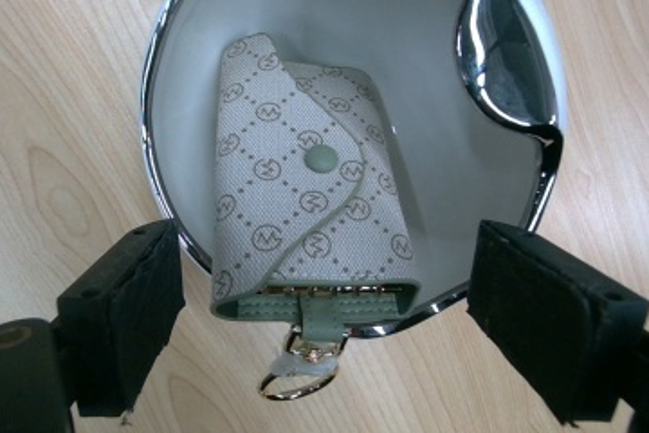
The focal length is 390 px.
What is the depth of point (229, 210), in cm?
11.6
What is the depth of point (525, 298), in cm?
7.7
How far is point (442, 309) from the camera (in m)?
0.127
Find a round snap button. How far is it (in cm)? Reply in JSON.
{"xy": [319, 156], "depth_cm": 12.4}
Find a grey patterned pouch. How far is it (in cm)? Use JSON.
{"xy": [314, 260], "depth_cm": 11.3}
